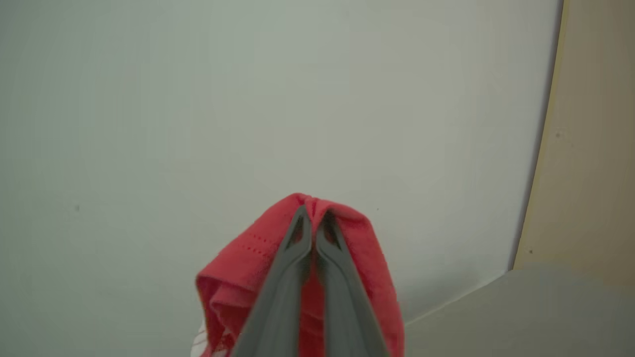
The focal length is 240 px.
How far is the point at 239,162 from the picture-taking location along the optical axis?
16.46 inches

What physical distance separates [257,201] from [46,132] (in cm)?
31.0

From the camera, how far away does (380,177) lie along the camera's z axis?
21.25 inches

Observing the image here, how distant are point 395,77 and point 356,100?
0.104 metres

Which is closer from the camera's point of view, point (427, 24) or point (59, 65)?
point (59, 65)

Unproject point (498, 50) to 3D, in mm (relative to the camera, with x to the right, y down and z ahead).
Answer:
(463, -374, 587)

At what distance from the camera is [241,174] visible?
1.391 ft

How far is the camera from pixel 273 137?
42.7cm

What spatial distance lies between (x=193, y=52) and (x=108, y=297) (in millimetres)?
421

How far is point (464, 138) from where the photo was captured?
0.609 m

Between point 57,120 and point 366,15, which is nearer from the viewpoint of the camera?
point 57,120

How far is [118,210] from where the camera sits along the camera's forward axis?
0.371 meters

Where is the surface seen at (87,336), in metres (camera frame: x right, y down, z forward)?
(-0.394, 0.240, 0.393)

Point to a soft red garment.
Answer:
(238, 267)

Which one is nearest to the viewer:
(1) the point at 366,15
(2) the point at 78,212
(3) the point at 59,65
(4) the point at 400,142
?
(3) the point at 59,65

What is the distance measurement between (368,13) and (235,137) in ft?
1.100

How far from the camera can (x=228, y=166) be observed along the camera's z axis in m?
0.413

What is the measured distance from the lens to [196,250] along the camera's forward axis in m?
0.427
